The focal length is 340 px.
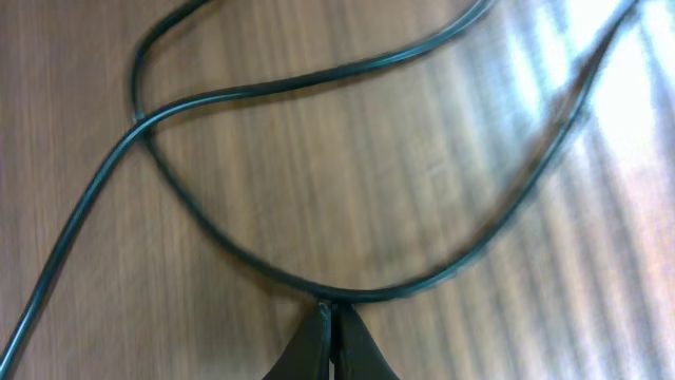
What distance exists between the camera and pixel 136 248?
0.362 ft

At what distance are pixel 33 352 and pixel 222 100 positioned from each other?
105mm

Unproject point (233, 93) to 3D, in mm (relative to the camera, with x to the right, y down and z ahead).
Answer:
(-31, -29, 105)

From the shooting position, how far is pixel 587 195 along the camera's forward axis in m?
0.093

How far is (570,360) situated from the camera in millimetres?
90

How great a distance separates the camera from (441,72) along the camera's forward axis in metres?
0.100

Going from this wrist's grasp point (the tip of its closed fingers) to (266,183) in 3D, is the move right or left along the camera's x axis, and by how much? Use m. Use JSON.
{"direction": "left", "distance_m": 0.021}

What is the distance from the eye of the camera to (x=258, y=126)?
10.7 centimetres

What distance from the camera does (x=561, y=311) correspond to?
9.1 cm

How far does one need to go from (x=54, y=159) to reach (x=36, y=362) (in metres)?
0.068

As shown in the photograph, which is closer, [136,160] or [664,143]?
[664,143]

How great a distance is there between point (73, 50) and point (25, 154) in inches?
1.59

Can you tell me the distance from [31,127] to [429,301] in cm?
14.6

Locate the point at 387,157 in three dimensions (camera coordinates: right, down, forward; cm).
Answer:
(1.6, -0.9, 10.1)

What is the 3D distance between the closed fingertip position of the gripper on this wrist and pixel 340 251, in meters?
0.018

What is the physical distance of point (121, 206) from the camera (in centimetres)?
11.2

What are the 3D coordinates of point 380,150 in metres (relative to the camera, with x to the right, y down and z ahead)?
(0.014, -0.011, 0.102)

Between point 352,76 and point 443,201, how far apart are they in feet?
0.151

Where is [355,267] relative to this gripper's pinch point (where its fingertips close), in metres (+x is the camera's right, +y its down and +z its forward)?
(0.007, -0.012, 0.005)

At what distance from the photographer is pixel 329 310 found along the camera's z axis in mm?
90

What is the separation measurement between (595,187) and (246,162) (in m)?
0.100

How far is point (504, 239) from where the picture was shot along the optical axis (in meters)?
0.095
